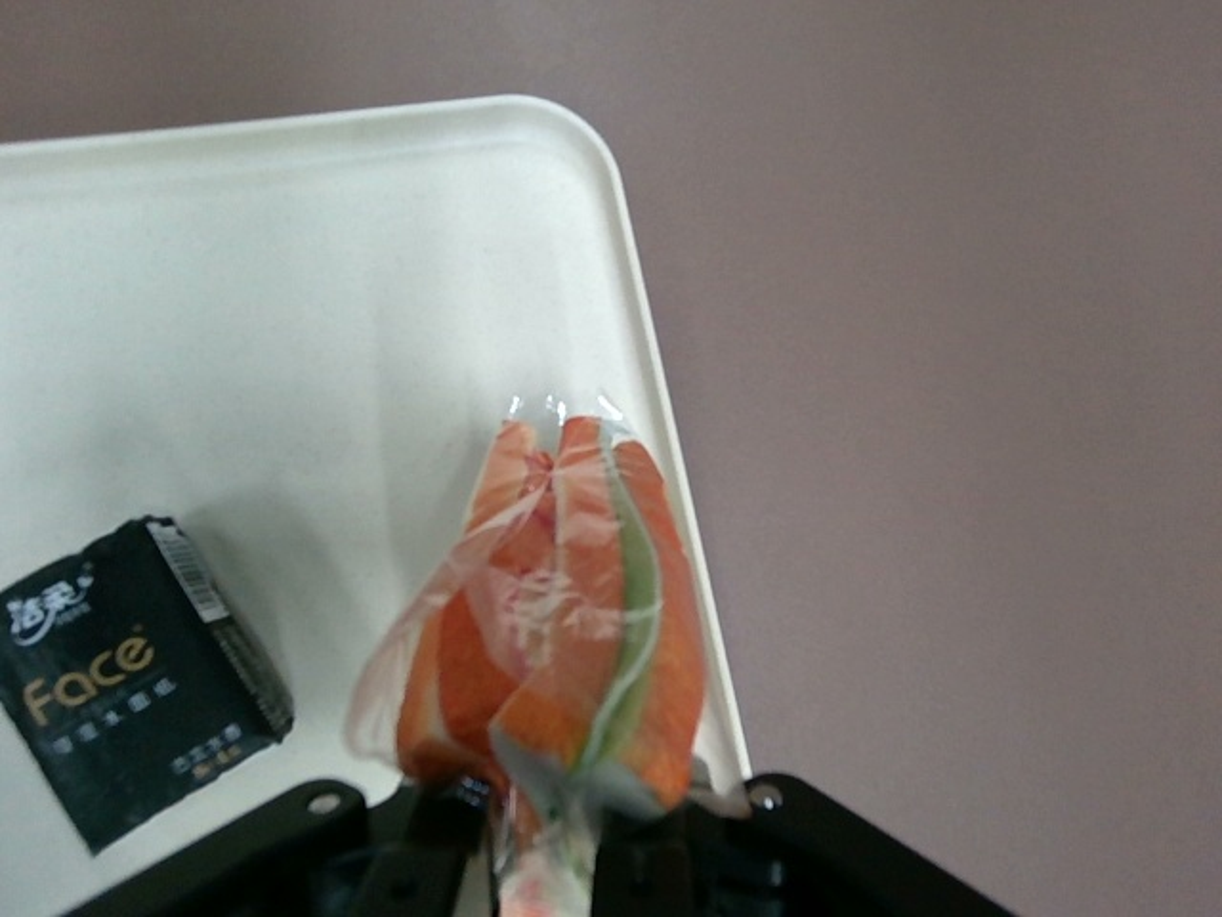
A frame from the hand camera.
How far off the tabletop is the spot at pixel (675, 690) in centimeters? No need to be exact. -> approx. 14 cm
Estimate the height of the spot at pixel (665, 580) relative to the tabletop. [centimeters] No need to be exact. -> approx. 12 cm
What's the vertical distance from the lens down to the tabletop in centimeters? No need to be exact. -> approx. 25 cm
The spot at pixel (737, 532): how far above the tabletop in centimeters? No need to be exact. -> approx. 0 cm
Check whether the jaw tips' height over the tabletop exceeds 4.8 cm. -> yes
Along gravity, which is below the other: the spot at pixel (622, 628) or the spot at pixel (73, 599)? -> the spot at pixel (73, 599)
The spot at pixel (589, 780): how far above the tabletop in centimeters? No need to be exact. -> approx. 14 cm
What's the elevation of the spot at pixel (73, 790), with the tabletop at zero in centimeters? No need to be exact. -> approx. 3 cm
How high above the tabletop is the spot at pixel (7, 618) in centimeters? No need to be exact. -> approx. 3 cm
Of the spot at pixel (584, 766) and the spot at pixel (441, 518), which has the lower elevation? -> the spot at pixel (441, 518)
